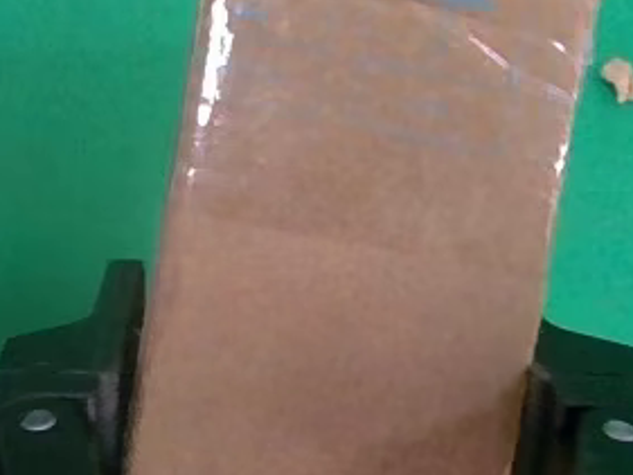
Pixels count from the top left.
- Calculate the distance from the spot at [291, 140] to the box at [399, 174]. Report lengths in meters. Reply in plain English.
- Roughly 0.015 m in a straight line.
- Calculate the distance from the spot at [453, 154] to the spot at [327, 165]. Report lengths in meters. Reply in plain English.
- Roughly 0.017 m in a straight line.
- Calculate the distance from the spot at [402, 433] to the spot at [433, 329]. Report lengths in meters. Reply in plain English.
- Roughly 0.015 m in a straight line.
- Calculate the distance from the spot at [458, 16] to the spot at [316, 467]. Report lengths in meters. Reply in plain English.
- Roughly 0.062 m in a straight line.
